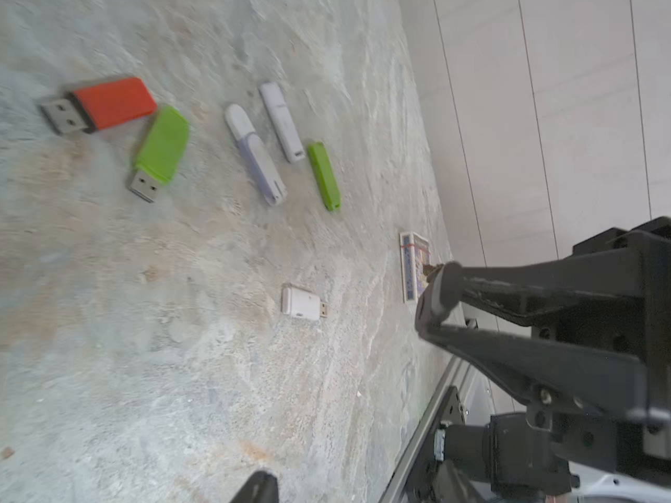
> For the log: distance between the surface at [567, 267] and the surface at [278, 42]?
Approx. 274 mm
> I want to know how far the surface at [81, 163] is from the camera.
Approx. 171 mm
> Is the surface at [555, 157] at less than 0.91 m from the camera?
Yes
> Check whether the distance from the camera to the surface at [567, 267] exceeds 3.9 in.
Yes
